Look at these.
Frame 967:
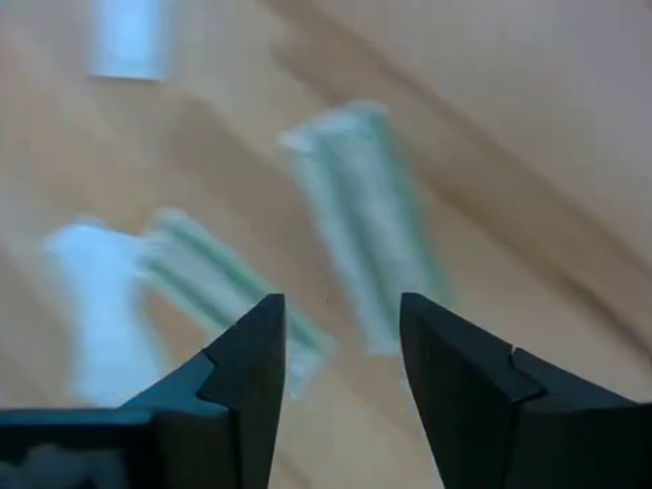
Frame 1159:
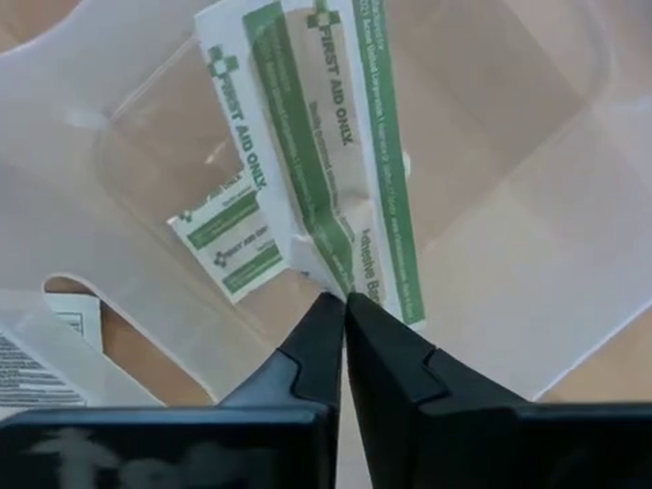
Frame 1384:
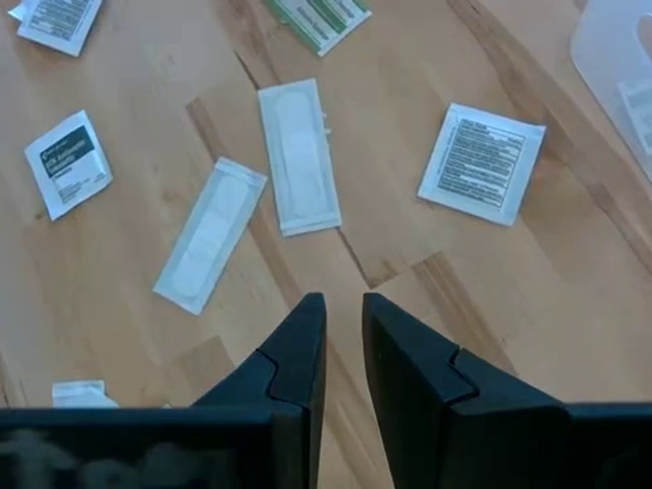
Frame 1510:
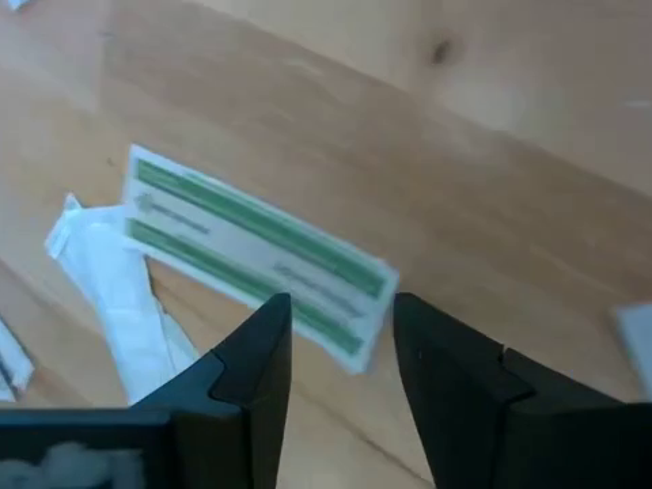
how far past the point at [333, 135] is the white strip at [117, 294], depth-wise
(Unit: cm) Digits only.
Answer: 5.8
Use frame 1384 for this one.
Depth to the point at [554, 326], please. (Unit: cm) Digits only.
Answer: 22.5
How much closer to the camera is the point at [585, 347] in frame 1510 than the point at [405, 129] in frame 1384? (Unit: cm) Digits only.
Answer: 15.3
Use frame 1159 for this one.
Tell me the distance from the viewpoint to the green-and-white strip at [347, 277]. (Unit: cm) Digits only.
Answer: 10.9
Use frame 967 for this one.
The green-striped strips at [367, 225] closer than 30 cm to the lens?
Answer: yes
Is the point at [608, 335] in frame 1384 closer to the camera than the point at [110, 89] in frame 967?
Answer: no
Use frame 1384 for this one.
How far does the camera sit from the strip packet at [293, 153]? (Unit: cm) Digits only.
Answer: 25.5
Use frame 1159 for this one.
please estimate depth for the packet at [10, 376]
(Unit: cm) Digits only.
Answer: 17.0
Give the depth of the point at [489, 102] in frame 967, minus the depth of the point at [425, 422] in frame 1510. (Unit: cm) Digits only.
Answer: 5.6
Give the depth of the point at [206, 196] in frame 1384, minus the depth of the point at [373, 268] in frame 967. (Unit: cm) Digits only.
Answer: 9.4
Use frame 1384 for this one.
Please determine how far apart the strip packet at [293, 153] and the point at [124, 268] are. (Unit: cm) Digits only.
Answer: 12.3
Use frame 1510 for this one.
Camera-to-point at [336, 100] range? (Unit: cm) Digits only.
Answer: 10.1
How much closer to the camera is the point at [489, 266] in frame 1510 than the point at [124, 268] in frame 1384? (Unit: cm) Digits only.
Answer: 16.4
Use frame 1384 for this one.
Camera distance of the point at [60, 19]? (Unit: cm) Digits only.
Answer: 28.9
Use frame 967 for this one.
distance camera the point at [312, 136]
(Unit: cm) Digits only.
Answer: 16.5
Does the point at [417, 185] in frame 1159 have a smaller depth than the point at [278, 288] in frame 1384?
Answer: yes
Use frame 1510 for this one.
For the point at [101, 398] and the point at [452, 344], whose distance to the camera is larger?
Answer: point at [101, 398]
